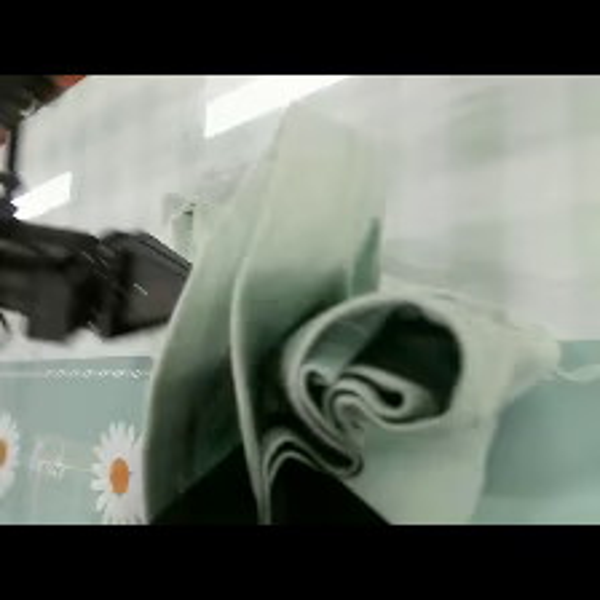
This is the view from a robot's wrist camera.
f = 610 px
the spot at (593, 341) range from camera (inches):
13.8
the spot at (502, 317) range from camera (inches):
15.3
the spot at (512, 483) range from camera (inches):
14.7
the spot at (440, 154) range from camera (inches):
17.0
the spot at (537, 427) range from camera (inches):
14.5
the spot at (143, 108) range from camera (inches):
27.7
